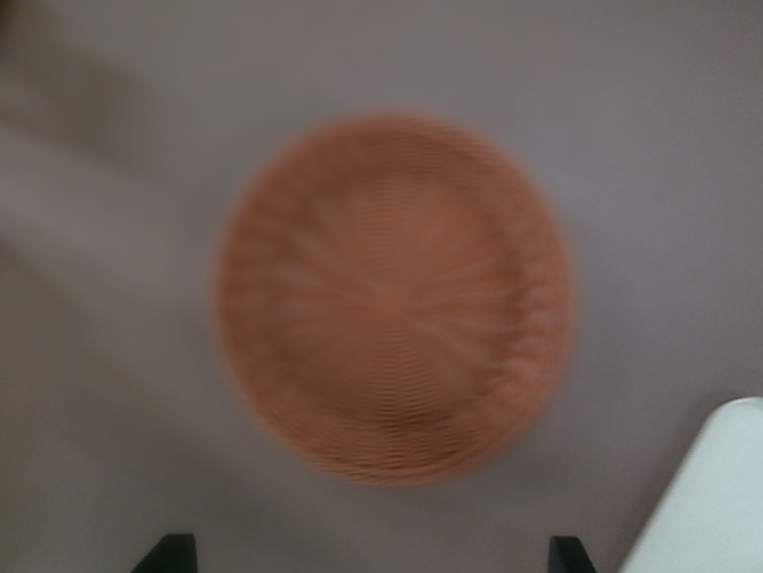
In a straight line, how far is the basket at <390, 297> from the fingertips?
Approx. 36.0 cm
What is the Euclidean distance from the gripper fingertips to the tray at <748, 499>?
Approx. 44.6 cm
